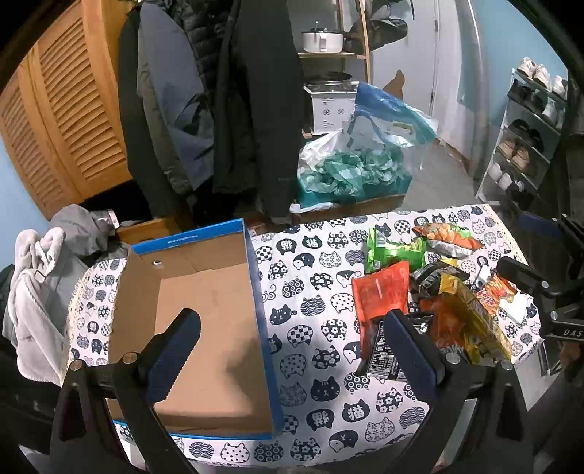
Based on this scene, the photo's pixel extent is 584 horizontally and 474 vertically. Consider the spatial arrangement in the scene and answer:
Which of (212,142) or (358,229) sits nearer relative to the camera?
(358,229)

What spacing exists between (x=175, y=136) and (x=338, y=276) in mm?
525

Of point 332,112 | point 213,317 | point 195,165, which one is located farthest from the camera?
point 332,112

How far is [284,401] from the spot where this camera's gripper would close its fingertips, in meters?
0.235

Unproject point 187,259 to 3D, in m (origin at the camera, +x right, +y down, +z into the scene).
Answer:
(-0.195, 0.025, 0.390)

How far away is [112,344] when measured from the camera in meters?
0.227

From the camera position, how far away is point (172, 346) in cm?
7.3

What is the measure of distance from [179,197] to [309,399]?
640mm

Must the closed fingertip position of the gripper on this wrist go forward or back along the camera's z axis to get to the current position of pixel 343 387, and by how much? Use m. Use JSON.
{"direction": "forward", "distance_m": 0.136}

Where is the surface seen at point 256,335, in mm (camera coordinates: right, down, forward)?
(-55, 145, 340)

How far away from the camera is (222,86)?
17.65 inches

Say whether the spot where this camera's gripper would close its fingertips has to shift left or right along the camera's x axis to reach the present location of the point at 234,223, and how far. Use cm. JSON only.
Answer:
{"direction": "left", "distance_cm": 8.9}

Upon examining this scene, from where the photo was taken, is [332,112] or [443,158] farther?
[443,158]

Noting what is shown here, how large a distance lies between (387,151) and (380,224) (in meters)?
0.217

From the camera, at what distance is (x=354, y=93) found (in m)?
0.627

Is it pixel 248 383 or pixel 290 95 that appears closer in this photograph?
pixel 248 383

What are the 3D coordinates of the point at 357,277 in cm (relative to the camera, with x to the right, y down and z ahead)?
(12.2, 5.8, 39.4)

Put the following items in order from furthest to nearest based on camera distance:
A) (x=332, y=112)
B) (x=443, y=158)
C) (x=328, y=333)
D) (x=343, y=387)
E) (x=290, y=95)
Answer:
(x=443, y=158) → (x=332, y=112) → (x=290, y=95) → (x=328, y=333) → (x=343, y=387)

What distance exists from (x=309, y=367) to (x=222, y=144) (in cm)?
57.9

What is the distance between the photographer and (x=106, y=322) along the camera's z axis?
36.2cm

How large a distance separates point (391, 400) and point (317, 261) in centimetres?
27.4

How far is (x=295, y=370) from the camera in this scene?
0.965ft

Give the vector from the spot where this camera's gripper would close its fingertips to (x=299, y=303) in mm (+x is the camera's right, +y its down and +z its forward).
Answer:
(15, 59, 229)

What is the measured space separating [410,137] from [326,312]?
476mm

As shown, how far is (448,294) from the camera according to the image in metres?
0.259

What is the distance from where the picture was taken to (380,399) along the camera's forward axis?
249mm

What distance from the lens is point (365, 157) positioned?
1.820 feet
